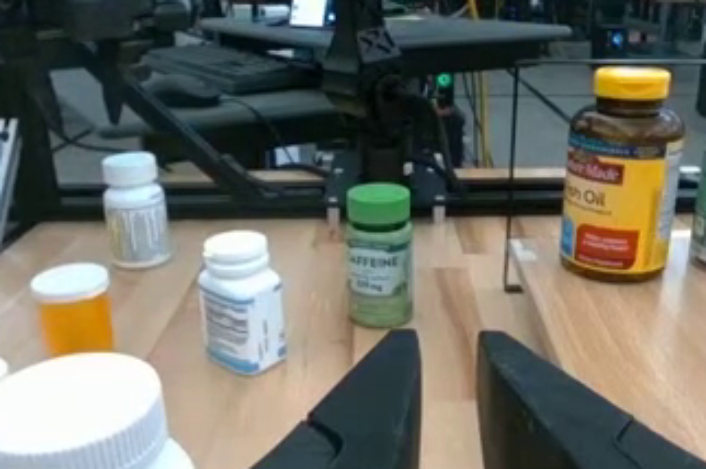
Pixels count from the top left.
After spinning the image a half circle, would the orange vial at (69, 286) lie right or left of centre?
Right
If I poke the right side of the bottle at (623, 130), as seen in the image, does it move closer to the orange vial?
Yes
